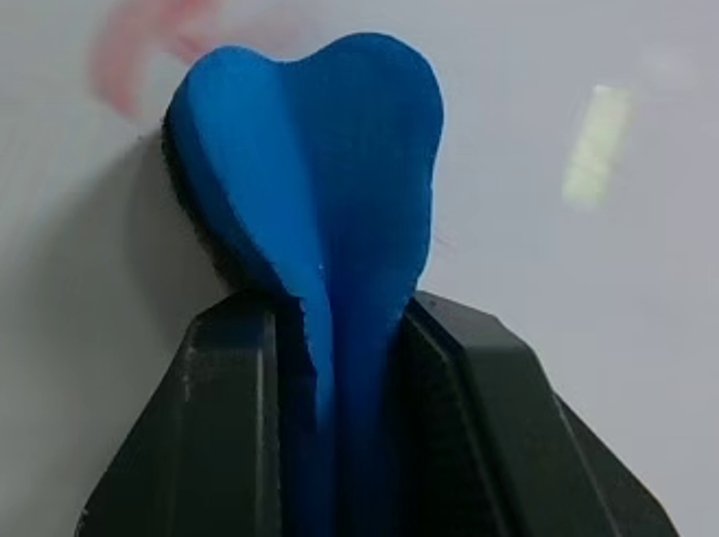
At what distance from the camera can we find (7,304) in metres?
0.10

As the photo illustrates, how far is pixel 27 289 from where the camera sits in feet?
0.33

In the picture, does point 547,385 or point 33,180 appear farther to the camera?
point 33,180

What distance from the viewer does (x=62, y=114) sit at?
0.338 ft

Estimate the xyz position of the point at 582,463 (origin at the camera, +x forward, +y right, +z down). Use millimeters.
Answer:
(70, 17, 15)

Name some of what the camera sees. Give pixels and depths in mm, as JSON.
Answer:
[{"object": "scribble", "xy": [171, 12], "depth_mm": 109}]

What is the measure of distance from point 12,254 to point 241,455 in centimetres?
5.0

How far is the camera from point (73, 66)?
104mm

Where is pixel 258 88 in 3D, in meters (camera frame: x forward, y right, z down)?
(0.100, -0.012, -0.021)

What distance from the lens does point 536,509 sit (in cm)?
6.6

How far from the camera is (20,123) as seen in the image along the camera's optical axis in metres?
0.10

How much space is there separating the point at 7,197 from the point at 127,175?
0.01m

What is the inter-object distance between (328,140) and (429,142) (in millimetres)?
11

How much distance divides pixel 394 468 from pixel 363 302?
0.02 meters

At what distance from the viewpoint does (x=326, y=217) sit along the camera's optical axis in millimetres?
96

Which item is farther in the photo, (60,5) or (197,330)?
(60,5)

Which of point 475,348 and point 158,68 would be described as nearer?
point 475,348

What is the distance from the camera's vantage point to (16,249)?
0.328 feet
